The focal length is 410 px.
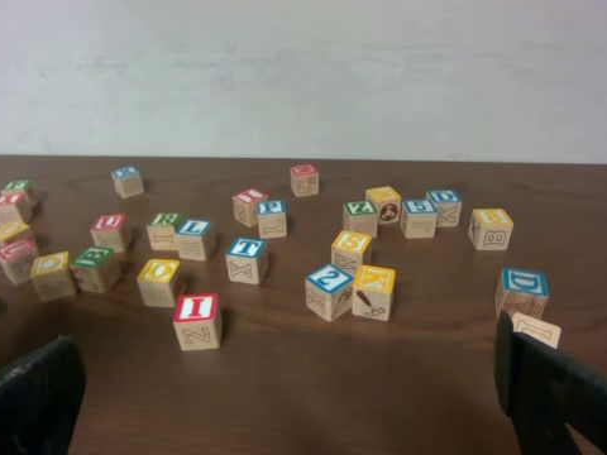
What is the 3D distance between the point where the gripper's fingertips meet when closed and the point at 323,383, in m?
0.201

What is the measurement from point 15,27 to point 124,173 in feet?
0.996

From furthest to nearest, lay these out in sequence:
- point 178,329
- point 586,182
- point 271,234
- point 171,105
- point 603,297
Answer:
point 171,105 > point 586,182 > point 271,234 > point 603,297 > point 178,329

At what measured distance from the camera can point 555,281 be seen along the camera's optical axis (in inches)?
14.38

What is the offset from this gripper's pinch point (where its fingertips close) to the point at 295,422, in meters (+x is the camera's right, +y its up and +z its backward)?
(-0.001, -0.088, -0.163)

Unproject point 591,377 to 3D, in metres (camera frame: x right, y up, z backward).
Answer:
(0.051, -0.026, -0.074)

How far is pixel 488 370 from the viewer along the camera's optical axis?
11.31 inches

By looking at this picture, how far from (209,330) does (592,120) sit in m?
0.550

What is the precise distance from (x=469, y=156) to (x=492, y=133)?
41 mm

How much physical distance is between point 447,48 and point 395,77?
0.230ft

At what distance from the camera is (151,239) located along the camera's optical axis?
41.8cm

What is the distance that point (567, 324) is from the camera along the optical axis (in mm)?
323

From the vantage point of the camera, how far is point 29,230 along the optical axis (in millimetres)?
414

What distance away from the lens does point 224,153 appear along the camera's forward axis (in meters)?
0.636

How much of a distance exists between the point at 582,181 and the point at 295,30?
413 millimetres

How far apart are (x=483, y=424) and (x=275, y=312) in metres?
0.167

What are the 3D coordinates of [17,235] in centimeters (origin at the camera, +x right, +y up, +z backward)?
(-29.3, -0.8, -40.5)

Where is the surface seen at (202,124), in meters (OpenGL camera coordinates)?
(-0.153, 0.157, -0.617)

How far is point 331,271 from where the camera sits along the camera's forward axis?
13.29 inches

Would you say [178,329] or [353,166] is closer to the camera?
[178,329]

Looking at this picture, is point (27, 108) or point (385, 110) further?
point (27, 108)

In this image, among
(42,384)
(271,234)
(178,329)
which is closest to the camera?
(42,384)

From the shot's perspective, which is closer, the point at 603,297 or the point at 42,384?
the point at 42,384

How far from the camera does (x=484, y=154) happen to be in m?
0.584

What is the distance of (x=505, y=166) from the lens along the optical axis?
0.571 metres

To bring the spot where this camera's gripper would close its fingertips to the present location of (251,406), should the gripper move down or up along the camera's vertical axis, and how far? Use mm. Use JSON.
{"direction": "down", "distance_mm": 83}

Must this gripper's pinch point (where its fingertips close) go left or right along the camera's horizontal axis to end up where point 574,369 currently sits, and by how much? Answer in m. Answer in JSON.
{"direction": "right", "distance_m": 0.054}
